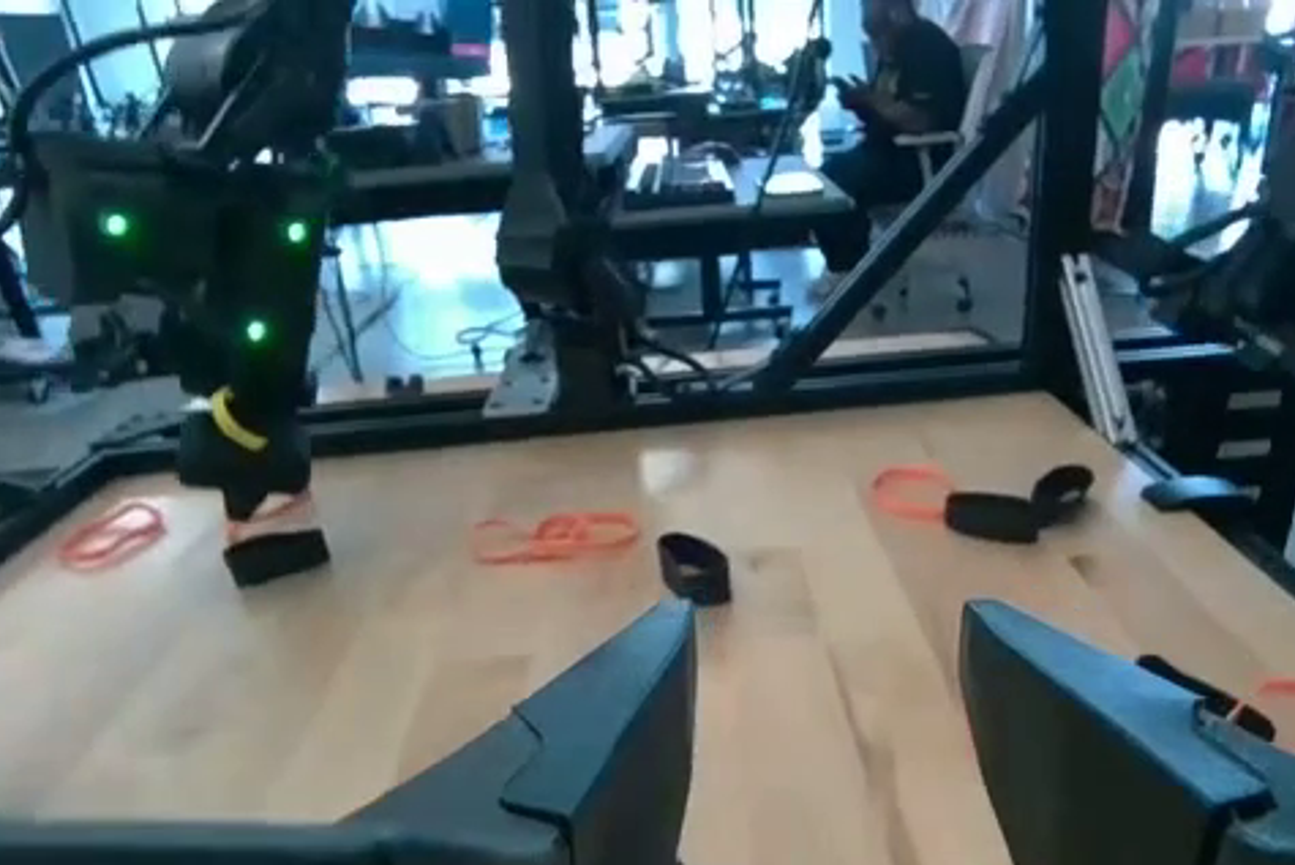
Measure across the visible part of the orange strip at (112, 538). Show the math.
Real span ≈ 6.4 cm
Edges: (67, 565), (159, 512)
Span in pixels = sqrt((159 - 67)^2 + (565 - 512)^2) = 106 px
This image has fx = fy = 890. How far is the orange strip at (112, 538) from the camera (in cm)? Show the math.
Depth = focal length * real span / span in pixels = 890 * 6.4 / 106 = 53.7 cm
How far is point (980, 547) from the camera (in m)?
0.494
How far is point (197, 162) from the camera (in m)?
0.410
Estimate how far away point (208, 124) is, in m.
0.421
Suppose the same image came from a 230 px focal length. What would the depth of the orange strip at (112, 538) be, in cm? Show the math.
Depth = focal length * real span / span in pixels = 230 * 6.4 / 106 = 13.9 cm
